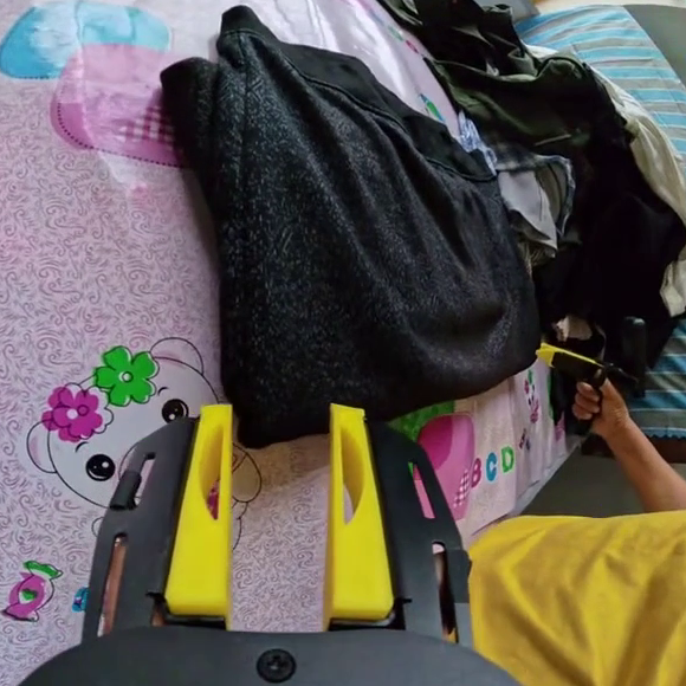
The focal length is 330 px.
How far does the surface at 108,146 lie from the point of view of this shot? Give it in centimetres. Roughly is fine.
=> About 13 cm.
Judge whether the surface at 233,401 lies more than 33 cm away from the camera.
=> no
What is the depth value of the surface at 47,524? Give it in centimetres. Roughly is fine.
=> 8 cm or so.
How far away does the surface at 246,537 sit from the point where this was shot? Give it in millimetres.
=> 147 mm.
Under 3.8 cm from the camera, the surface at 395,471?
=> no
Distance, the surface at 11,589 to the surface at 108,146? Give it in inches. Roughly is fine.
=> 8 in
